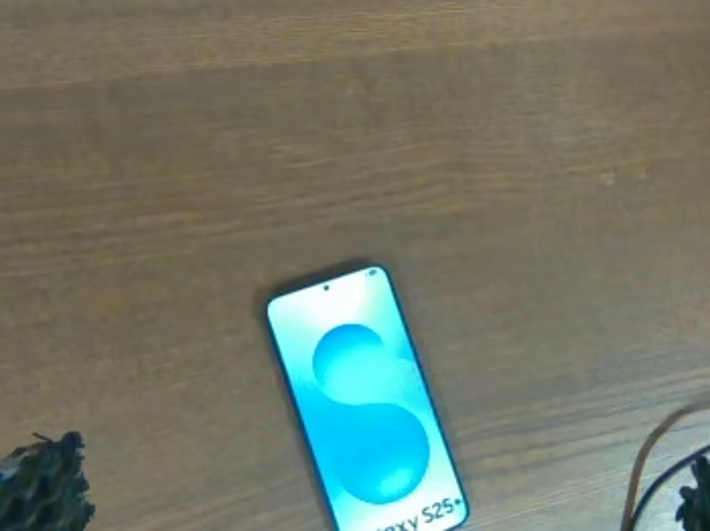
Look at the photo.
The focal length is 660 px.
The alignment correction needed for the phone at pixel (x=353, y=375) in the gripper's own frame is 2.5 centimeters left and 15.4 centimeters down.
